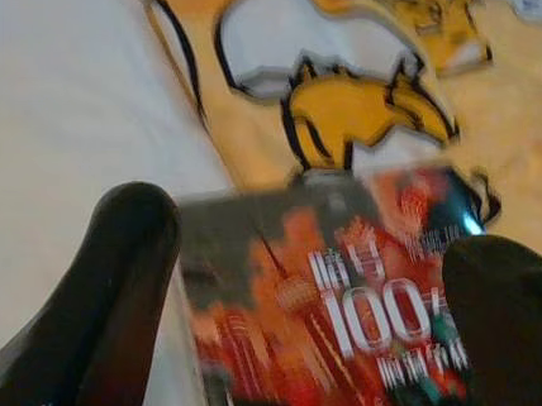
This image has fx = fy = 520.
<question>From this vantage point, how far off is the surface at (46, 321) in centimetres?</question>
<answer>6.5</answer>
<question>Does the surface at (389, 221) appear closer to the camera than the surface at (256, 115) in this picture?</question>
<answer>Yes.</answer>
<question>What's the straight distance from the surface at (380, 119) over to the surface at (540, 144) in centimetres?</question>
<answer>9.2</answer>
